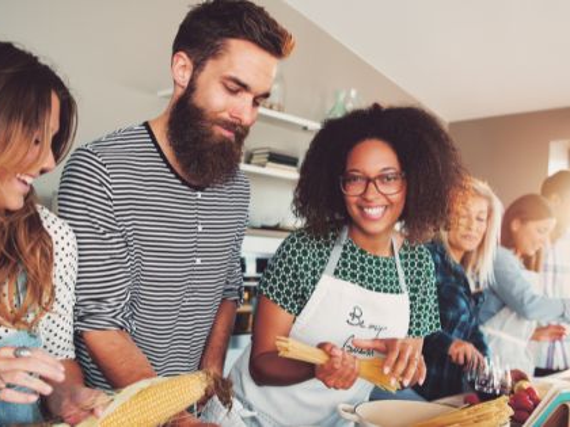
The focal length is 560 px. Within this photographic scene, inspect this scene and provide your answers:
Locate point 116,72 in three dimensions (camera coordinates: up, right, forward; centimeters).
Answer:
(82, -98, 318)

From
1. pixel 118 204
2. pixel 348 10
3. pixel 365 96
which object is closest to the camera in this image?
pixel 118 204

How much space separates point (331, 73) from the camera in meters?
4.84

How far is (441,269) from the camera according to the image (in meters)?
2.16

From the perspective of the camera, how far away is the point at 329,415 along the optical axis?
1449mm

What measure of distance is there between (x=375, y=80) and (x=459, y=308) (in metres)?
3.59

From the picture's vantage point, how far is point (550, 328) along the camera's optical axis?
306 centimetres

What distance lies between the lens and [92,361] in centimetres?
126

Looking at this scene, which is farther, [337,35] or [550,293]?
[337,35]

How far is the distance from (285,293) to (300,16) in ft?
11.4

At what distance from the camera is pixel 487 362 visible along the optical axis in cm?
153

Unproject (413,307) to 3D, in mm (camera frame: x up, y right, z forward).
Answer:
(-271, 370, 1629)

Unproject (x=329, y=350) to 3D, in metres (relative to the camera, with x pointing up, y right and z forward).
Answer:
(-0.27, 0.09, 1.10)

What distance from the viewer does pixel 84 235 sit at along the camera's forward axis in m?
1.24

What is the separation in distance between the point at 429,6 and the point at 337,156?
9.71 ft

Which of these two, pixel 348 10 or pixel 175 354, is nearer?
pixel 175 354

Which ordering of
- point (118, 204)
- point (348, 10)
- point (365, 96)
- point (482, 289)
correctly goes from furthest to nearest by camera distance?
1. point (365, 96)
2. point (348, 10)
3. point (482, 289)
4. point (118, 204)

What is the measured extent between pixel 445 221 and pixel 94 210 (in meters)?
1.09

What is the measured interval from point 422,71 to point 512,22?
3.67 feet

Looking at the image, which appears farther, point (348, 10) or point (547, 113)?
point (547, 113)

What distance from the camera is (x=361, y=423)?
3.26 ft

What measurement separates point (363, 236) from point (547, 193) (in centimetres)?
276

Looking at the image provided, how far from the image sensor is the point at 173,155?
4.67 feet
